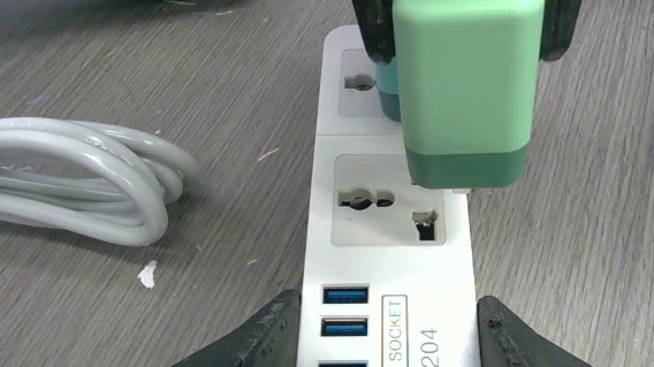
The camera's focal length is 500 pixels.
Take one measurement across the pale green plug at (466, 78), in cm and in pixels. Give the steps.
Real span ≈ 2.5 cm
Opposite edges: (397, 78), (535, 78)
Span in the image = 535 - 397 = 138 px
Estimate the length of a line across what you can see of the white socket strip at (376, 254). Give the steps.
Real span ≈ 4.8 cm
Opposite edges: (306, 249), (471, 261)
Span in the image = sqrt((471 - 306)^2 + (261 - 249)^2) = 165 px
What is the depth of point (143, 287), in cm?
17.5
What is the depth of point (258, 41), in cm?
23.5
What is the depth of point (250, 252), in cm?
18.1
